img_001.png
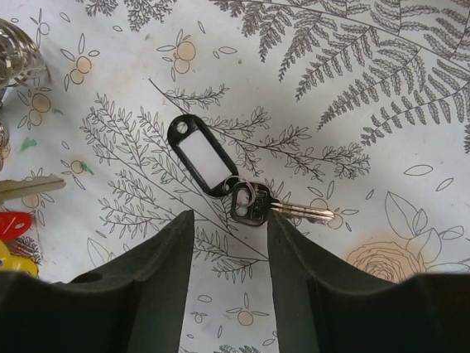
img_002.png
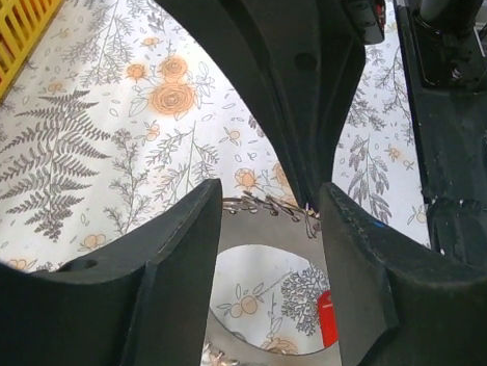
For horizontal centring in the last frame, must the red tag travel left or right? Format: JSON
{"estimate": "left"}
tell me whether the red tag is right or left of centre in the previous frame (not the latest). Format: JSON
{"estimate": "left"}
